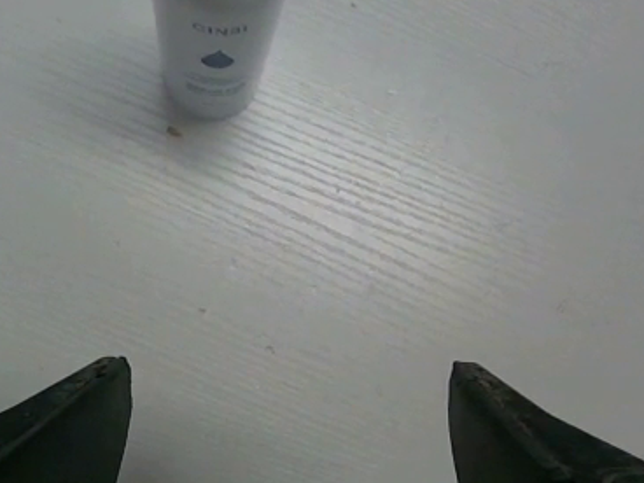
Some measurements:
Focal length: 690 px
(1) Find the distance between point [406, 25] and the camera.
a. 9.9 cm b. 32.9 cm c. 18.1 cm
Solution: b. 32.9 cm
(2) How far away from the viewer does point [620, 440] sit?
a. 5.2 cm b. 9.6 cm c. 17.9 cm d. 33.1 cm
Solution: d. 33.1 cm
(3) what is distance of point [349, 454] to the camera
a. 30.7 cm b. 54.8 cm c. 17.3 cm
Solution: a. 30.7 cm
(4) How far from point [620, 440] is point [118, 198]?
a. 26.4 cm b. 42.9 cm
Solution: a. 26.4 cm
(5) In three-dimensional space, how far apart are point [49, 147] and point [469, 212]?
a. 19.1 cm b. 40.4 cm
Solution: a. 19.1 cm
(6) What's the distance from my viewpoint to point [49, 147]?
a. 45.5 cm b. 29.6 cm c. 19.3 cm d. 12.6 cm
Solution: b. 29.6 cm
